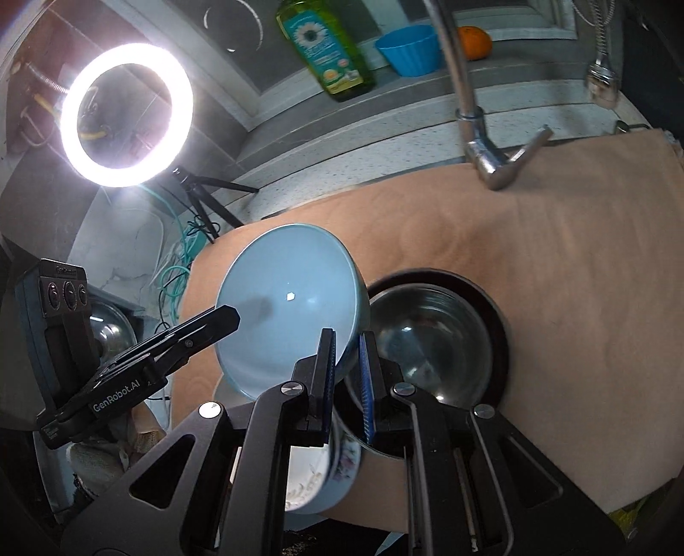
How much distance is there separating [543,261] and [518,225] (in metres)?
0.05

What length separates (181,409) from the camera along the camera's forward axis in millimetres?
366

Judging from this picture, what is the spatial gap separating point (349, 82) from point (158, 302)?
2.287 ft

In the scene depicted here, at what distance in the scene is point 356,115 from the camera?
0.39 metres

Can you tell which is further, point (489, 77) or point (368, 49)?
point (368, 49)

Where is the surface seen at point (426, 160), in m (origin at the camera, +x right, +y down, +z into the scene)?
(0.125, -0.165, 0.359)

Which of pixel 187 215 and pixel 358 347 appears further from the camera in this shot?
pixel 187 215

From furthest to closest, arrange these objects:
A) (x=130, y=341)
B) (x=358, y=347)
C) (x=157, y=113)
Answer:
1. (x=130, y=341)
2. (x=157, y=113)
3. (x=358, y=347)

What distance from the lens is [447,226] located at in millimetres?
265

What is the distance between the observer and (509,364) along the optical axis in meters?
0.14

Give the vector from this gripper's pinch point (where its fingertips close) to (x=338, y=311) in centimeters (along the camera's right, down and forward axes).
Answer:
(-0.4, -1.3, 1.9)

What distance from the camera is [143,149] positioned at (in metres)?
0.31

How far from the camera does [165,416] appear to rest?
43.5 centimetres

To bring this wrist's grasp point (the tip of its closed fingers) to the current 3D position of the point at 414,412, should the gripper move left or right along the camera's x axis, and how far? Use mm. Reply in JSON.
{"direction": "right", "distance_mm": 20}

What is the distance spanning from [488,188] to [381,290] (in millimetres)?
177

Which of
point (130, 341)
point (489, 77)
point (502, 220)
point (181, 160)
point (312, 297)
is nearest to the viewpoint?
point (312, 297)

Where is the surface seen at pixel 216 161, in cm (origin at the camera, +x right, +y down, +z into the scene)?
(-27.1, -23.2, 48.3)

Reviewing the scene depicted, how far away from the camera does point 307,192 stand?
1.510 ft

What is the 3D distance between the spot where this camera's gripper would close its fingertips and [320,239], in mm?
59

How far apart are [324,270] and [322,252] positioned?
1.1 centimetres

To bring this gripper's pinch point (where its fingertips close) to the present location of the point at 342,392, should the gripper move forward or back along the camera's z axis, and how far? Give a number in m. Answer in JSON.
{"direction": "forward", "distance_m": 0.055}

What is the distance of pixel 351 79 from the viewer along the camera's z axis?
33.7 centimetres

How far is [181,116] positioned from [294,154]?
0.23 metres

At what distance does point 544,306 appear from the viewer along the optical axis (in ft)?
0.61

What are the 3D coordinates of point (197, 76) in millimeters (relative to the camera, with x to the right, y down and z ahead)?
(-308, -409, 377)

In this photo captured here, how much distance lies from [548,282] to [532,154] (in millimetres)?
127

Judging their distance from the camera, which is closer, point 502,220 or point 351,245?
point 502,220
